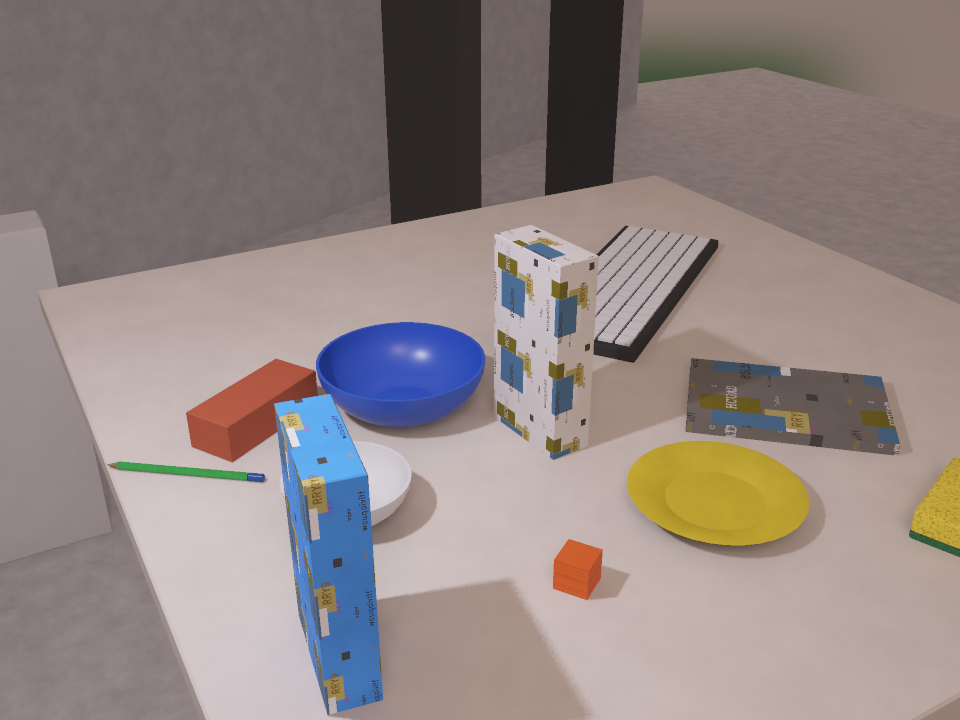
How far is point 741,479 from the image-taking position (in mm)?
837

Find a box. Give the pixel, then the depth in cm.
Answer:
(544, 338), 83.0 cm

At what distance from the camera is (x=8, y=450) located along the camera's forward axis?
78.62 inches

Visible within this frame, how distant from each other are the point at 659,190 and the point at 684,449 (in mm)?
759

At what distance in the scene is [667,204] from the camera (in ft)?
4.84

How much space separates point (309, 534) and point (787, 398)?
554 millimetres

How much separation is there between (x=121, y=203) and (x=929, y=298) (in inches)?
107.34

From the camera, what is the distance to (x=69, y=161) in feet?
10.05

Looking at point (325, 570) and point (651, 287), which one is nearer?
point (325, 570)

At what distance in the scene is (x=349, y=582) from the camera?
1.893 ft

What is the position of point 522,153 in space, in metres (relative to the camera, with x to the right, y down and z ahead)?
(0.206, -1.002, 4.796)

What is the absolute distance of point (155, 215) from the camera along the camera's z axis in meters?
3.36

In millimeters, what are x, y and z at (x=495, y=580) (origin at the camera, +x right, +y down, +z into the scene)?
(11, 163, 731)

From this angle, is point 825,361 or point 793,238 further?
point 793,238

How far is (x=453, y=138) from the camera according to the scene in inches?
102.00

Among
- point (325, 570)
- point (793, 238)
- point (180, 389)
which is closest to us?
point (325, 570)

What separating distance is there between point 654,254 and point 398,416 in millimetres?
514

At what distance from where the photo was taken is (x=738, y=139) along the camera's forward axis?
500.7 cm

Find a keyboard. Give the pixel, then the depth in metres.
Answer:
(642, 286), 1.167 metres
